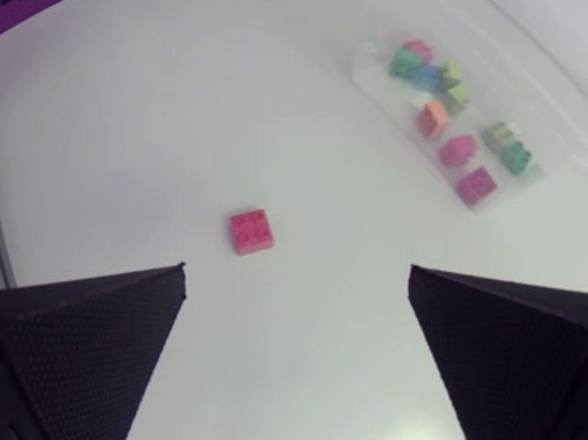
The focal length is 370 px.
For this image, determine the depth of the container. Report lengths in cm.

35.7 centimetres

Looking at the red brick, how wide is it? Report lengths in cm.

3.8 centimetres

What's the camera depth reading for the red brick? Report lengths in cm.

30.9 centimetres

